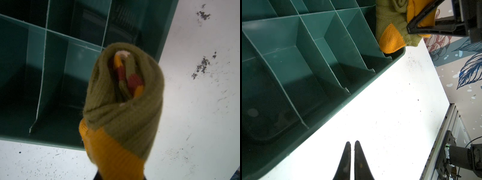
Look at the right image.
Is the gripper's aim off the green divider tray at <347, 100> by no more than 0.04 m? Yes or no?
Yes.

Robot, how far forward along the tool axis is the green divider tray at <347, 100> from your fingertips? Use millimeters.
Roughly 37 mm.

